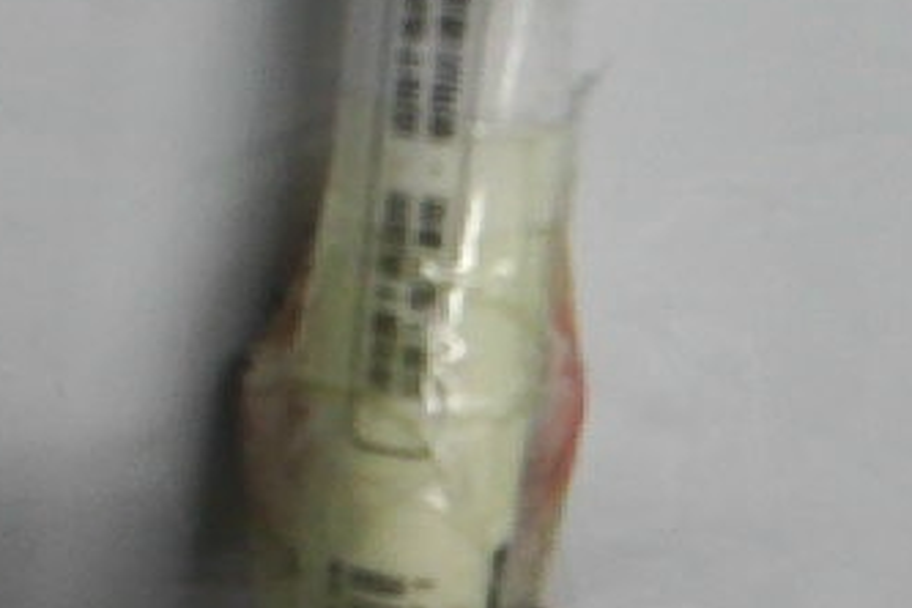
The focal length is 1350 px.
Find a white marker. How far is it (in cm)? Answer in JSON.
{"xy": [414, 382], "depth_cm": 8.8}
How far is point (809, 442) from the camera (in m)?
0.13
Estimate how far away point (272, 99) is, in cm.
10.4
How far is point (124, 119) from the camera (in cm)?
10.2
